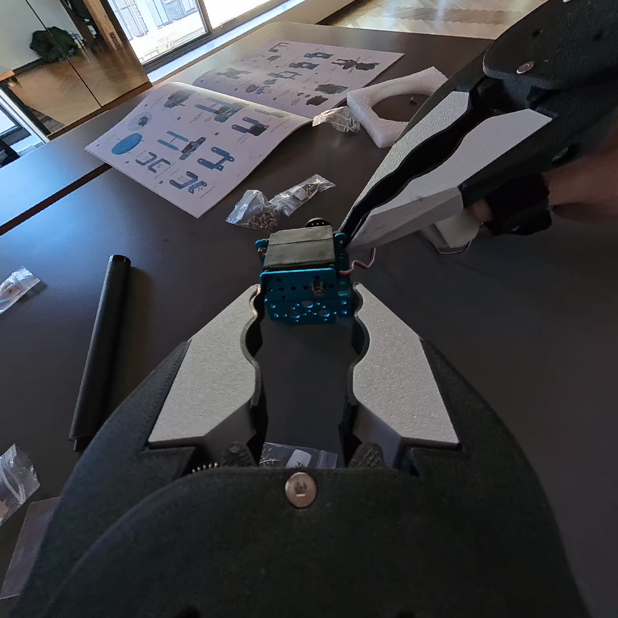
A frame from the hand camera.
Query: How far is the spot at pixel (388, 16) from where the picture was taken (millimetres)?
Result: 3147
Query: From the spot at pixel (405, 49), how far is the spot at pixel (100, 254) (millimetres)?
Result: 527
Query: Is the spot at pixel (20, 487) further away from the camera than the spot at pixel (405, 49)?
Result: Nope.
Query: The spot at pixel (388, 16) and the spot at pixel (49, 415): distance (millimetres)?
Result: 4823
